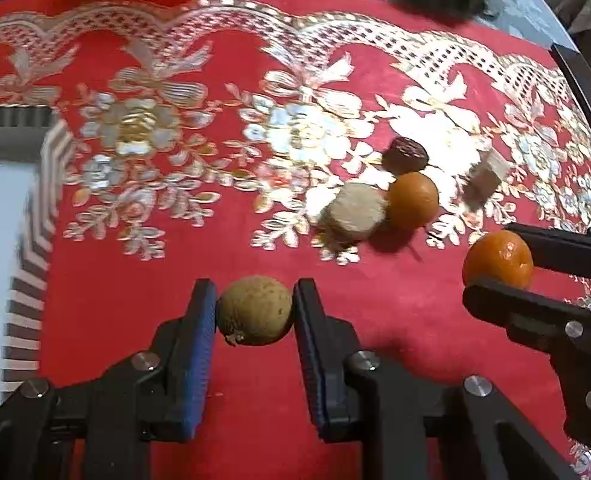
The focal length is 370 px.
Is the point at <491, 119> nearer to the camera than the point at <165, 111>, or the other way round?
point at <165, 111>
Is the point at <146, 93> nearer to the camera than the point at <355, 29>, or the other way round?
point at <146, 93>
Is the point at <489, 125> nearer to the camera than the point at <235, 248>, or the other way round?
point at <235, 248>
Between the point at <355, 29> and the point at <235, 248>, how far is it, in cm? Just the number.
21.6
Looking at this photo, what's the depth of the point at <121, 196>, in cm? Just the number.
19.5
